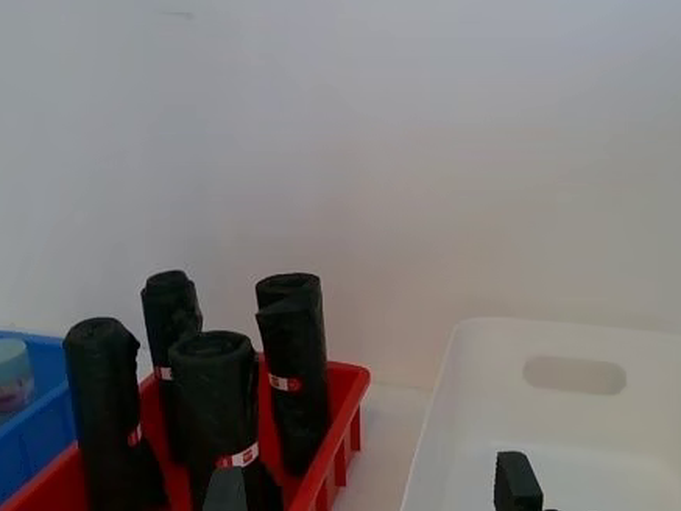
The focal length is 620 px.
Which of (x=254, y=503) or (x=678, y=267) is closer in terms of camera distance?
(x=254, y=503)

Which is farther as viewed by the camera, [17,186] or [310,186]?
[17,186]

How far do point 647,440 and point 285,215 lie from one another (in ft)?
1.208

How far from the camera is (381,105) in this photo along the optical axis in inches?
20.83

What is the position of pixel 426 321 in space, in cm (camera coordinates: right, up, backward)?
(8.2, -6.4, -58.5)

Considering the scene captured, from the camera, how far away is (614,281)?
515mm

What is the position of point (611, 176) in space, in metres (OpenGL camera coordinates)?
(0.217, 0.063, -0.488)

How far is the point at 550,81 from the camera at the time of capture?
0.480 meters

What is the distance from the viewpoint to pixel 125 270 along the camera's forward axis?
0.669 m

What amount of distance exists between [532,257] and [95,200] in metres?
0.442

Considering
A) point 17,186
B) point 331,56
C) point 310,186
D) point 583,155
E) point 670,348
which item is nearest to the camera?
point 670,348

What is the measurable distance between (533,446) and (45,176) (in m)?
0.553

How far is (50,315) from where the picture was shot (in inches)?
28.46

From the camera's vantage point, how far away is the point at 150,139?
1.993ft

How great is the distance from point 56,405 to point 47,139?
0.297 metres

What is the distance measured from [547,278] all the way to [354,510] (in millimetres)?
256

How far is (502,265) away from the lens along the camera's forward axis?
1.778 ft

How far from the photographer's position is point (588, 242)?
1.677 feet

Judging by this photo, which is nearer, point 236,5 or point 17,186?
point 236,5

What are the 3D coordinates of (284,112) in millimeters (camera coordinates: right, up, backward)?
(-50, 127, -559)

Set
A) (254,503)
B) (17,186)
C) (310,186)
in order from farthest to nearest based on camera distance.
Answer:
(17,186)
(310,186)
(254,503)

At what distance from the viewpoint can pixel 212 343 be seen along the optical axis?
1.188 ft

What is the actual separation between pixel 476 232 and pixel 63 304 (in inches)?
18.82
